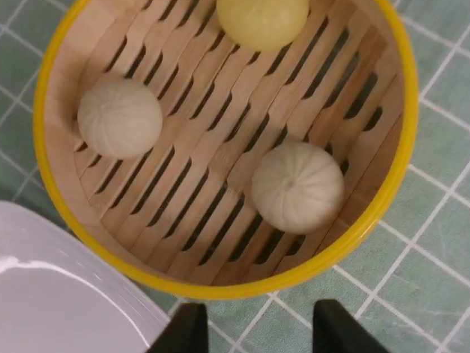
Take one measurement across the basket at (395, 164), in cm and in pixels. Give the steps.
Actual size: about 21.9 cm
Edges: (35, 148), (413, 148)
Apparent size = 413 - 35 = 378 px
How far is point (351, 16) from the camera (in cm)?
31.6
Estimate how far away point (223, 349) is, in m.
0.332
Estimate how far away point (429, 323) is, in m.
0.309
